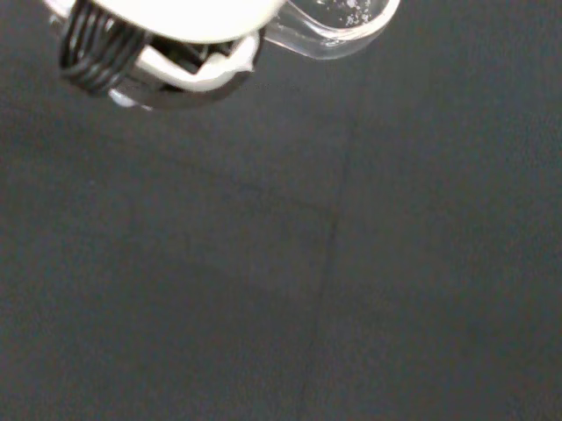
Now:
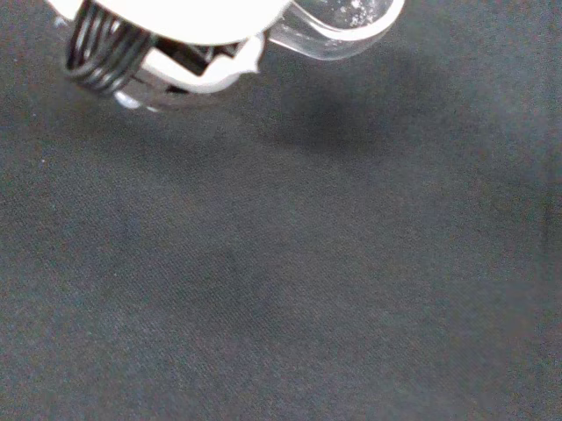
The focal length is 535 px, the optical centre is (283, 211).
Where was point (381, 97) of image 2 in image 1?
[262, 159]
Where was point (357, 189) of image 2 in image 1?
[246, 205]
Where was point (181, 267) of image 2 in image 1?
[157, 237]
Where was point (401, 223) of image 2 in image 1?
[266, 223]
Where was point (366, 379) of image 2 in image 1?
[242, 293]
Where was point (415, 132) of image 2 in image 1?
[277, 179]
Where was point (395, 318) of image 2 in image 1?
[258, 268]
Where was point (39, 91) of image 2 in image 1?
[85, 143]
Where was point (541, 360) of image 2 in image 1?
[323, 290]
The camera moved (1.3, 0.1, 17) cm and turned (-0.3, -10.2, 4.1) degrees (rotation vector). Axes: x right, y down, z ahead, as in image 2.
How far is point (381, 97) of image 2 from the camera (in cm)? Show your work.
Same point in image 1: (262, 159)
Lens distortion: small
With the camera's turn undone = (262, 159) rotated by (0.3, 10.2, -4.1) degrees = (354, 154)
Parallax in y = 154 − 97 = 57 px
Pixels from centre = 154 − 211 = -57 px
Depth = (focal length × move down − pixels from centre × move ahead) ÷ parallax = (535 × 0.1 − (-57) × 17) ÷ 57 = (53.5 − (-969)) ÷ 57 = 1022.5 ÷ 57 = 17.9 cm
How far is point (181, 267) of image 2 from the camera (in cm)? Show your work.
Same point in image 1: (157, 237)
Lens distortion: small
With the camera's turn undone = (157, 237) rotated by (0.3, 10.2, -4.1) degrees = (256, 239)
Parallax in x = 256 − 181 = 75 px
Pixels from centre = 256 − 283 = -27 px
Depth = (focal length × move right − pixels from centre × move ahead) ÷ parallax = (535 × 1.3 − (-27) × 17) ÷ 75 = (695.5 − (-459)) ÷ 75 = 1154.5 ÷ 75 = 15.4 cm
